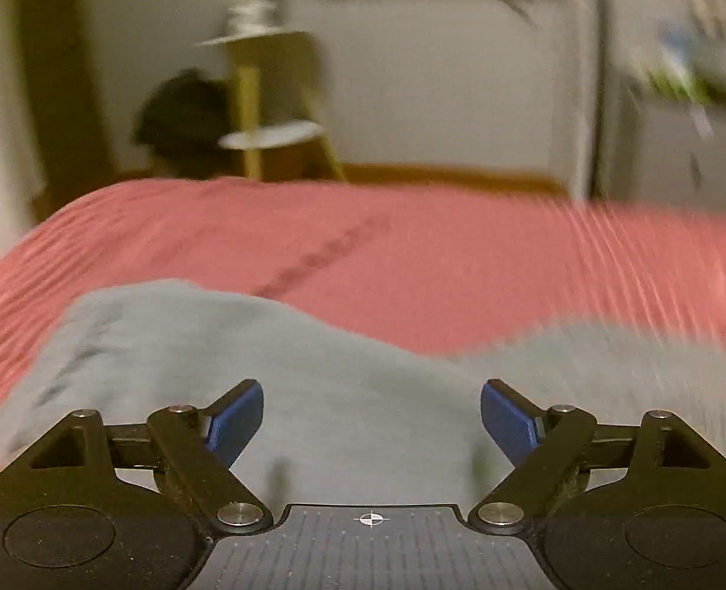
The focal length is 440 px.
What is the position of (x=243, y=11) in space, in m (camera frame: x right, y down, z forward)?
(-0.449, -1.042, 1.353)

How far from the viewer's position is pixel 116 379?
22.1 centimetres

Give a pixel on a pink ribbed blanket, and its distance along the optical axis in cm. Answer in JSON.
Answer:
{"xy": [487, 267], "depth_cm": 33.7}

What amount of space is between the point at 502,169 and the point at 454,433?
1.731 meters

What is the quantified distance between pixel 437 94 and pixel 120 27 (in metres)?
1.731

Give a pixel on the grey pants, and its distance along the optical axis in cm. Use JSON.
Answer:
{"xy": [321, 379], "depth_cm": 24.7}

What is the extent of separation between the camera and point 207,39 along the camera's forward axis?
1.719 metres

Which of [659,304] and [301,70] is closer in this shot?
[659,304]

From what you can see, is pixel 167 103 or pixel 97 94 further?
pixel 97 94

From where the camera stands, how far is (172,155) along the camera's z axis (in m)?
1.653

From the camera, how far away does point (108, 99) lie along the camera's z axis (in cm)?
207.2

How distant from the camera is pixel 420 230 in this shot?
0.394 metres

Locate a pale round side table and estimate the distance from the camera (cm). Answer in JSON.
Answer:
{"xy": [274, 137], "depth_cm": 161.9}

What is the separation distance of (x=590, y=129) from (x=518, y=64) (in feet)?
1.389

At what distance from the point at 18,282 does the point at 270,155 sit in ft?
4.744

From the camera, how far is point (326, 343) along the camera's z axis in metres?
0.261

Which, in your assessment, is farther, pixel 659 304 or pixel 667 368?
pixel 659 304

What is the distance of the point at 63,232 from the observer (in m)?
0.446

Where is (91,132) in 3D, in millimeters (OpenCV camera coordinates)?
(-1645, -965, 2180)

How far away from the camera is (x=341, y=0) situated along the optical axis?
151.5cm
